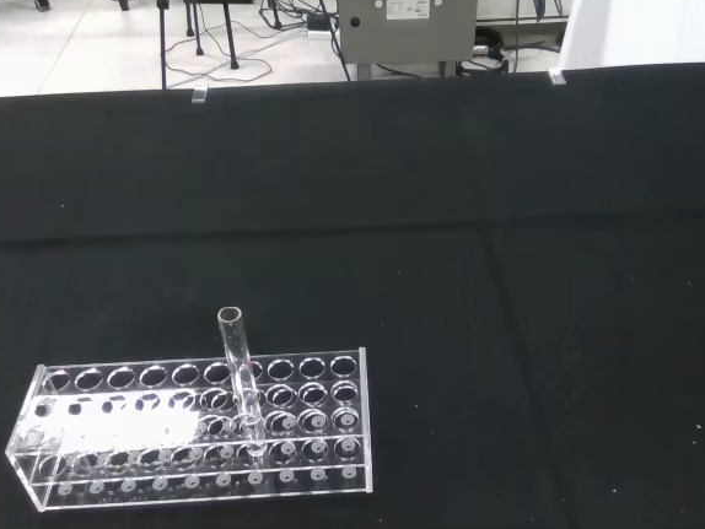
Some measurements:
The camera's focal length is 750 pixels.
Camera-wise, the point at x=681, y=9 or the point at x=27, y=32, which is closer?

Of the point at x=681, y=9 and the point at x=27, y=32, nearest the camera position is the point at x=681, y=9.

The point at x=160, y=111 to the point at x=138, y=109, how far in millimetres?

As the crow flies, the point at x=160, y=111 to the point at x=138, y=109 is 30 mm.

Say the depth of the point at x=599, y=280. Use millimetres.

The point at x=599, y=280 appears at a camera distance of 733 mm.

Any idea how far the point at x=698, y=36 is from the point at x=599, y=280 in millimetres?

Measured point to point, the point at x=698, y=36 and the point at x=599, y=280 are 903 mm apart.

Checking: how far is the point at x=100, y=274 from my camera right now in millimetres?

The distance between the lens and the point at x=100, y=274 is 756 mm.

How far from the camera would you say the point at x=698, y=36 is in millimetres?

The camera sees the point at x=698, y=36 at a depth of 1406 mm.

